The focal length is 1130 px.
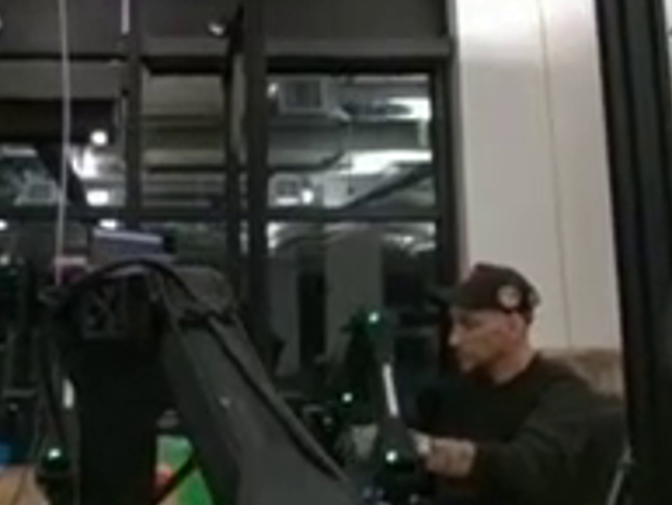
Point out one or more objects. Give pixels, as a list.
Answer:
- seated person [496,440]

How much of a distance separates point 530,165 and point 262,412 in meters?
4.375

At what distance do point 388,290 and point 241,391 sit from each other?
14.568 feet

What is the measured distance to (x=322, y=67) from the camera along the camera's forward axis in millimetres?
5060

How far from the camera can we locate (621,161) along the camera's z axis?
0.781 metres

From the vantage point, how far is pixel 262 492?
51.4 centimetres

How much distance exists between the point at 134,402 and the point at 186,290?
96 millimetres

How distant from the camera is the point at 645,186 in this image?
0.771m

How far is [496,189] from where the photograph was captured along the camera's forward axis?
4.821 m

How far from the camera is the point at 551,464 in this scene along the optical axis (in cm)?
237.2

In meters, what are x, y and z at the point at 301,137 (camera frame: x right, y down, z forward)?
(-0.170, -0.519, 5.083)

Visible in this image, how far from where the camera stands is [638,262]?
2.535ft

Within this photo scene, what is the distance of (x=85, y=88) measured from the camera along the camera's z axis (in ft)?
15.682

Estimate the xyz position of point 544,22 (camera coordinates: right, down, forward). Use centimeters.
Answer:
(87.7, -99.0, 492.2)
